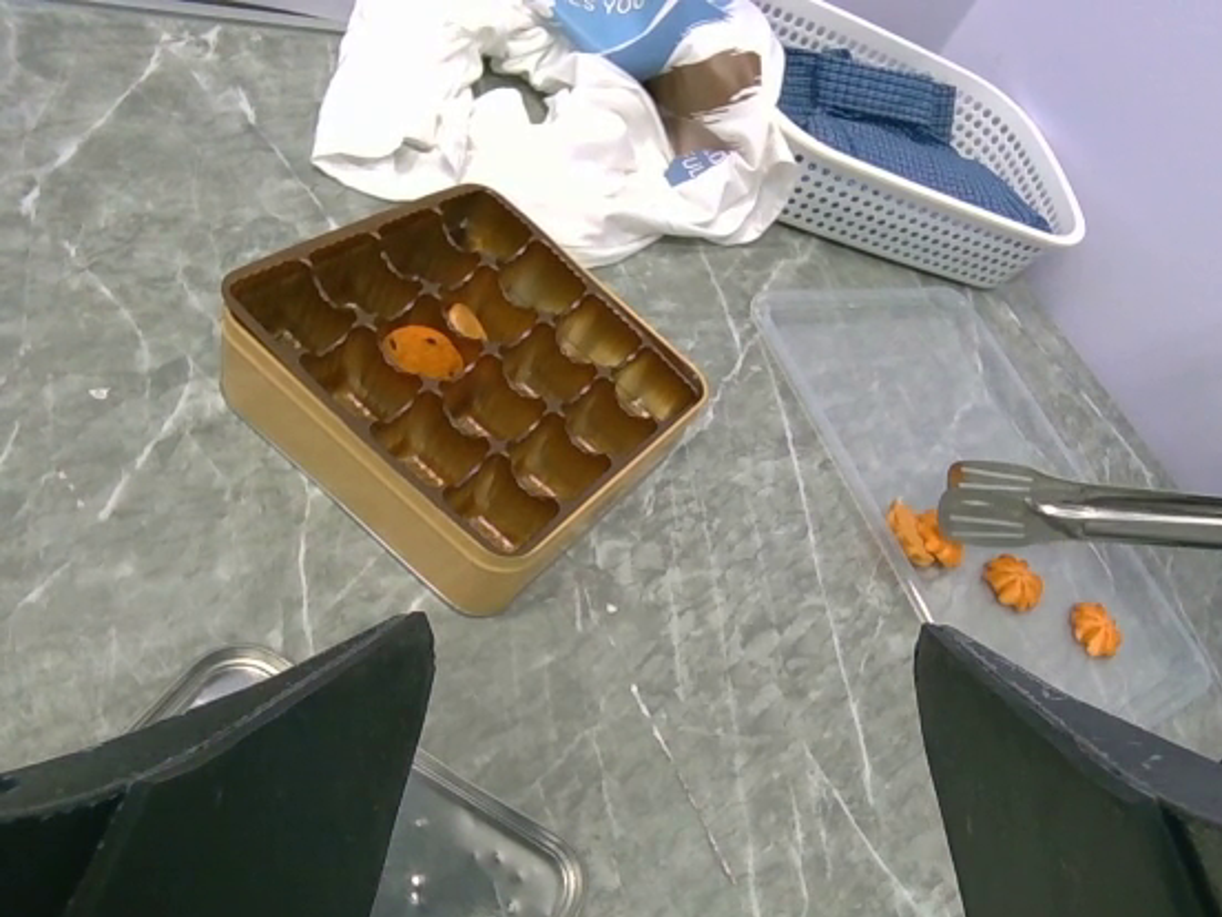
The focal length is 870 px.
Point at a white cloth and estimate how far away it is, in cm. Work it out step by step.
Pixel: (406, 131)
Edges: (317, 132), (780, 132)
Size in pixels = 780 - 317 = 463 px
True size: about 30.4 cm
Distance from the camera = focal length * true size / size in pixels = 870 * 30.4 / 463 = 57.1 cm
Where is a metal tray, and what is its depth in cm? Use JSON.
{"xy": [474, 913], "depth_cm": 35.2}
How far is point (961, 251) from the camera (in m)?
0.74
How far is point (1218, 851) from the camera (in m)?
0.06
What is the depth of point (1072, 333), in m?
0.86
